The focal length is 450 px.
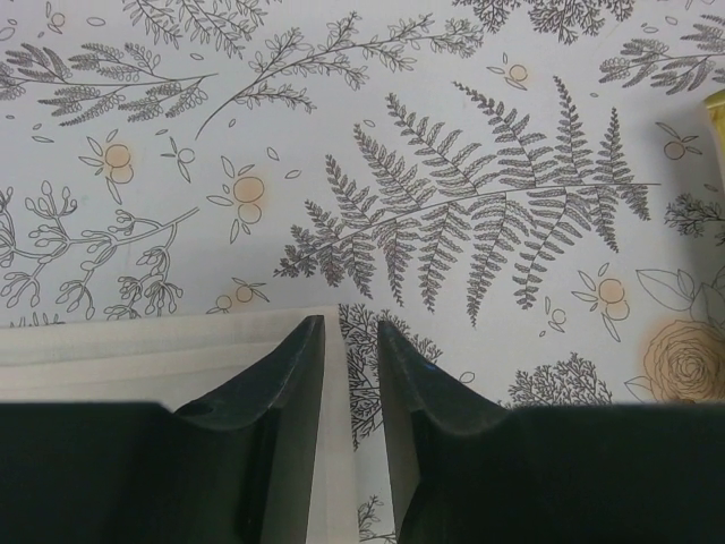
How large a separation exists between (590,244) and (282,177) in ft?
0.428

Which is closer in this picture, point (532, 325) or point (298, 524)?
point (298, 524)

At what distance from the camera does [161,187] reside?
185 millimetres

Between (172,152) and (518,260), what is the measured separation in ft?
0.495

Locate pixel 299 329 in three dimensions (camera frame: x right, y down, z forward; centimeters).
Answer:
(-1.6, 1.6, 13.2)

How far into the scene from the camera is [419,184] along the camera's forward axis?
18.4 cm

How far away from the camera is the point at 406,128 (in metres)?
0.187

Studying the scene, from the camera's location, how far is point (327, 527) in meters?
0.173

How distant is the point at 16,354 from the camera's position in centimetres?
17.9

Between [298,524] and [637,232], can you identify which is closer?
[298,524]

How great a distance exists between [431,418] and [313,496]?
0.128 m

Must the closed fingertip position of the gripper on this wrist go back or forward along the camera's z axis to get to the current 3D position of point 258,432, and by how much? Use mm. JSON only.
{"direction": "back", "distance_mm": 90}

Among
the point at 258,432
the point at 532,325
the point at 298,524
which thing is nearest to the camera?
the point at 258,432

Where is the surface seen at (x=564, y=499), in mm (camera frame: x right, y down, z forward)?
(14, 15, 30)

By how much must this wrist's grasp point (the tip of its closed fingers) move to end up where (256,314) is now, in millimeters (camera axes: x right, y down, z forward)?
(-38, -2, 31)

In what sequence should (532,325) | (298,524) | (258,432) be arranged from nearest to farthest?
1. (258,432)
2. (298,524)
3. (532,325)

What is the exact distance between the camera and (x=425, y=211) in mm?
184

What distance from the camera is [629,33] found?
190 millimetres

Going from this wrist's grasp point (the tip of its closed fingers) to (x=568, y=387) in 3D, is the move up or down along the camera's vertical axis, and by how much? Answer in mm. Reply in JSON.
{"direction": "down", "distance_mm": 27}

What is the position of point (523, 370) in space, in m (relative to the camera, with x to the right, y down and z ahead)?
(0.069, 0.038, 0.178)

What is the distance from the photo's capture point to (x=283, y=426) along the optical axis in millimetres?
75

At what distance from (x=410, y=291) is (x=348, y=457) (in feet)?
0.231

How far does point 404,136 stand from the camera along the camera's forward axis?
0.611ft

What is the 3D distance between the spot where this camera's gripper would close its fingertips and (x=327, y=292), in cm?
3.5

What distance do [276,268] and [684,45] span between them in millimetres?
198

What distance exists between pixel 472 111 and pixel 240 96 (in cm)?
9.9
